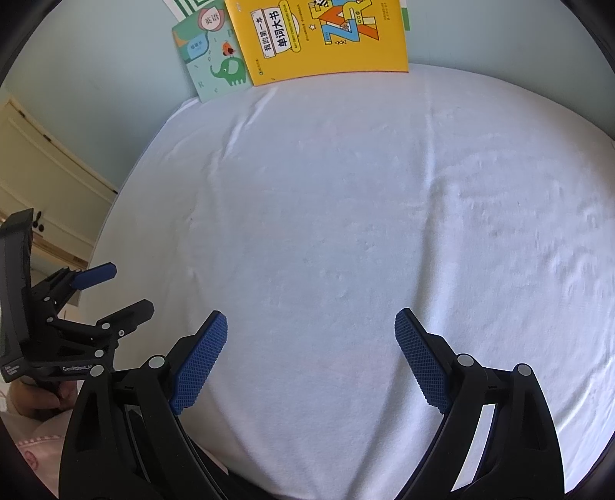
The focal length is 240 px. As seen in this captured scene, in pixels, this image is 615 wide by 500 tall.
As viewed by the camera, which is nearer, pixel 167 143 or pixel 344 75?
pixel 344 75

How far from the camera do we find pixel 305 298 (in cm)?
22.0

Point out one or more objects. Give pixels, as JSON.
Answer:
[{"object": "wall", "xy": [96, 96]}]

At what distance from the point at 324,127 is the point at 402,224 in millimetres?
182

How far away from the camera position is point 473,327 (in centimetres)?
16.4

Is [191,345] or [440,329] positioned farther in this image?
[440,329]

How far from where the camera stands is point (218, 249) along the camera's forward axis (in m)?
0.274

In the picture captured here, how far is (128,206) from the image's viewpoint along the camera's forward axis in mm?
414

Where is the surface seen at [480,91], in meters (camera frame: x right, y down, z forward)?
(0.289, -0.273, 0.250)

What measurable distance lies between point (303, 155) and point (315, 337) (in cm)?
21.8

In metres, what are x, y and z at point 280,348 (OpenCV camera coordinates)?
(-0.028, 0.090, 0.208)

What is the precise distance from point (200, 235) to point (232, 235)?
0.057 meters

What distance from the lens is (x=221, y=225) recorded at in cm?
28.7

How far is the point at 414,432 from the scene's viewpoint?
145mm

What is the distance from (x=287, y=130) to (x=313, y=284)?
0.236m

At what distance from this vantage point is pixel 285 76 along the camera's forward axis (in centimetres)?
38.6

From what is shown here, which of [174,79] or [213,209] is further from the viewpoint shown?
[174,79]

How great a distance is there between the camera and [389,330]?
187mm
